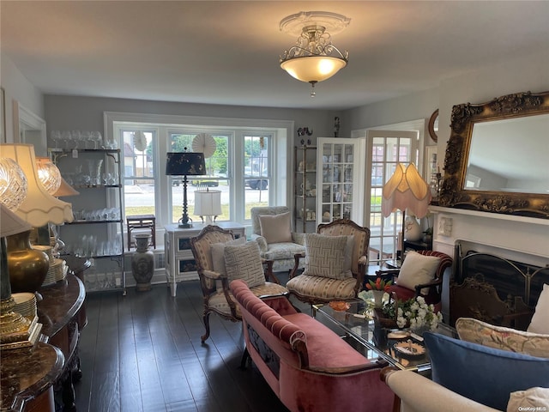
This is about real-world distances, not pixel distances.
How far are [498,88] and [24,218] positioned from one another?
3.69 meters

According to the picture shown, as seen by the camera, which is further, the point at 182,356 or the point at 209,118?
the point at 209,118

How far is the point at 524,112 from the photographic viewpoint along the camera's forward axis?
3254mm

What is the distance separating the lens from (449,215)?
4.06 metres

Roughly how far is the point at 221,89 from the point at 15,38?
2.17 meters

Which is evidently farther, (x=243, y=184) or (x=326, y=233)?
(x=243, y=184)

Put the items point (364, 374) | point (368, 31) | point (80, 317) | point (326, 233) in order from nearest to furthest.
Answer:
1. point (364, 374)
2. point (368, 31)
3. point (80, 317)
4. point (326, 233)

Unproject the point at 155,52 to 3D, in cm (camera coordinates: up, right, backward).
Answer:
(118, -91, -310)

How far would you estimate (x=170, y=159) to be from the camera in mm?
5055

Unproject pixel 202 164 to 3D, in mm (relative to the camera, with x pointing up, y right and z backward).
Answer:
(524, -914, -5094)

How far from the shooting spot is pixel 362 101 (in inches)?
217

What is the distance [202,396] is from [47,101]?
4153 mm

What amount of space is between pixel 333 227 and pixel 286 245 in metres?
1.21

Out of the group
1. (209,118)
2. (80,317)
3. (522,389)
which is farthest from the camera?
(209,118)

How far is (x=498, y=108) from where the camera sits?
3465 millimetres

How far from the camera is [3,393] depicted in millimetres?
1180

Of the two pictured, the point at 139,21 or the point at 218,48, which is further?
the point at 218,48

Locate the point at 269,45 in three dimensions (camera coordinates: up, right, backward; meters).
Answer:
(1.16, -0.03, -2.92)

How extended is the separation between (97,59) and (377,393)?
321 cm

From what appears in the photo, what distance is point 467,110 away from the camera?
376 centimetres

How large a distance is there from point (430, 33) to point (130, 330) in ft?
11.7

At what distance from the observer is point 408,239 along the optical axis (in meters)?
4.59

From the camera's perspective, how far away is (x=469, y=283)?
12.3 ft
